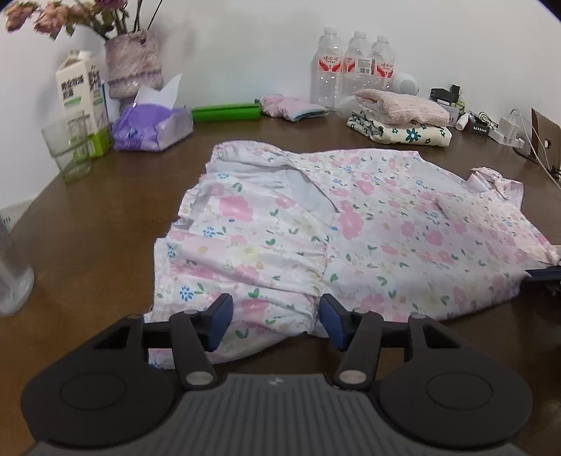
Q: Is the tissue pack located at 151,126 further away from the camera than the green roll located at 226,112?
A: No.
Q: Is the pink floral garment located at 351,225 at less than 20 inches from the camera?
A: Yes.
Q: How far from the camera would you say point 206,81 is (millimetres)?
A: 567 millimetres.
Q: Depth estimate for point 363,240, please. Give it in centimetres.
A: 21.1 centimetres.
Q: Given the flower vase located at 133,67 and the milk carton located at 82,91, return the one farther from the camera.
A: The flower vase.
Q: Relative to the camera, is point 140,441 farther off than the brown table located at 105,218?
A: No.
